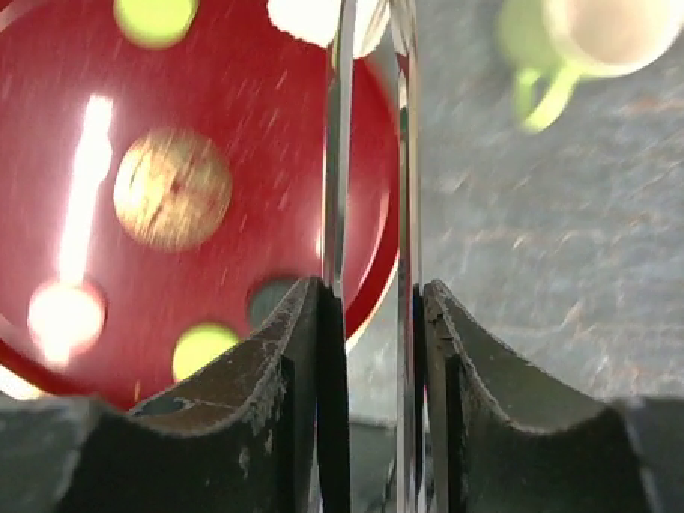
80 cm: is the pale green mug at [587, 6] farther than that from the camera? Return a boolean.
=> false
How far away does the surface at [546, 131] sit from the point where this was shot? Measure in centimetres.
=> 41.4 cm
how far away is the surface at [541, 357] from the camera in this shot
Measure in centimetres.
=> 44.7 cm
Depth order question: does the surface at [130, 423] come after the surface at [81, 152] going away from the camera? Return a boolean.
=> false
